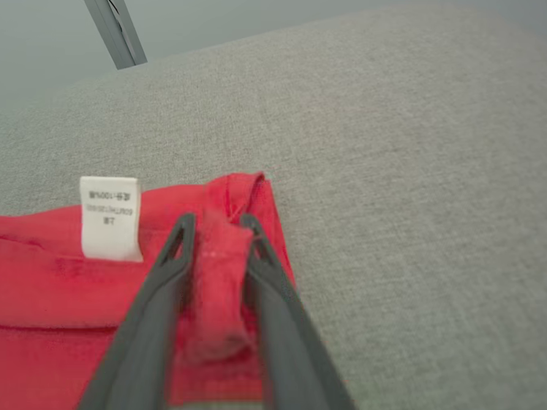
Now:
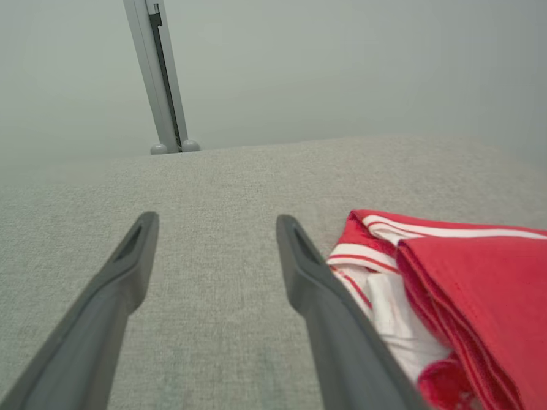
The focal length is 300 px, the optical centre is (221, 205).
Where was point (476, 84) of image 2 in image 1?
out of view
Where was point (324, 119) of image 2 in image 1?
[291, 17]
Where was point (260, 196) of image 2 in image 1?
[200, 90]
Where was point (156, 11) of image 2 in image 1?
out of view
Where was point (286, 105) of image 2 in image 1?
[247, 5]
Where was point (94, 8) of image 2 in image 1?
out of view
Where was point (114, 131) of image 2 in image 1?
[66, 66]
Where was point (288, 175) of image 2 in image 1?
[232, 65]
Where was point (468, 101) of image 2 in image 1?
out of view
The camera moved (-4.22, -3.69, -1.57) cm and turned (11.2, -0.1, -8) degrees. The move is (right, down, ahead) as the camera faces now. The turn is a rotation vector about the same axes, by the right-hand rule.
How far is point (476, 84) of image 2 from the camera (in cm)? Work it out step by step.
Match in image 1: out of view, so can't triangulate
Depth ≈ 55.2 cm
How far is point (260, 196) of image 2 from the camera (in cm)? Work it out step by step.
Match in image 1: (200, 90)
Lens distortion: small
Without the rotation = (200, 90) rotated by (-11.2, 0.1, 8) degrees = (213, 152)
Shift in x = 213 - 260 = -47 px
Pixels from centre = 213 - 221 = -8 px
Depth = (focal length × move right - pixels from centre × move ahead) / shift = (300 × (-4.22) - (-8) × (-1.57)) / (-47) = (-1266 - 12.56) / (-47) = -1278.56 / (-47) = 27.2 cm
